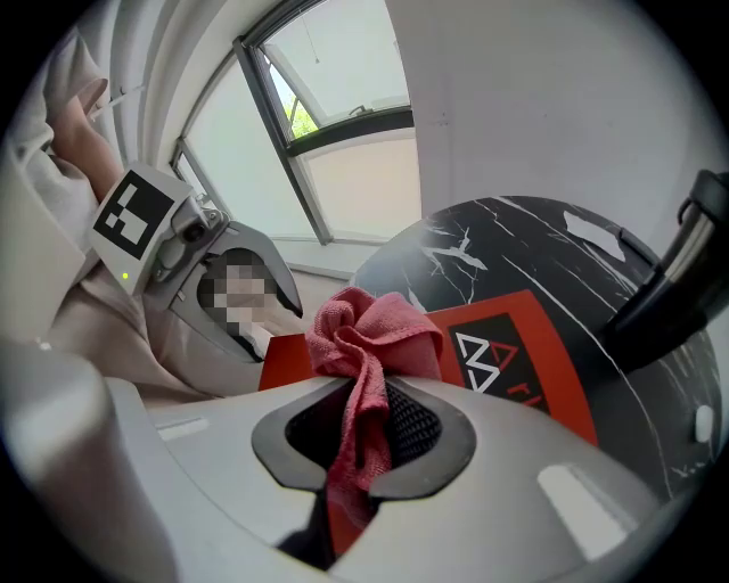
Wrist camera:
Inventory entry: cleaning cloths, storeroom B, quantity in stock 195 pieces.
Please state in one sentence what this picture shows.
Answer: The picture shows an indoor wide-angle view of a gripper grasping a pink cloth beside a dark marbled table, with a person and another gripper to the left.
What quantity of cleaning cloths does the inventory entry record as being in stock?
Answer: The entry records 195 pieces in stock.
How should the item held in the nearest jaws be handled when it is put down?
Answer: The soft pink cloth should be lowered gently and released only once it is resting on the surface, so that it does not snag in the jaws.
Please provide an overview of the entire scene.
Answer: A grey gripper in the foreground holds a crumpled pink cloth near a black table with white marble-like veining, with a red-orange item bearing a logo behind the cloth. To the left, a person in pale clothing is beside a second gripper that carries a black-and-white square marker. Dark-framed windows and a white wall are visible in the background.
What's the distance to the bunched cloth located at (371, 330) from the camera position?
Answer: Depth: 11.1 centimeters.
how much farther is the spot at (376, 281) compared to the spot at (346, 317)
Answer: by 10.7 centimeters
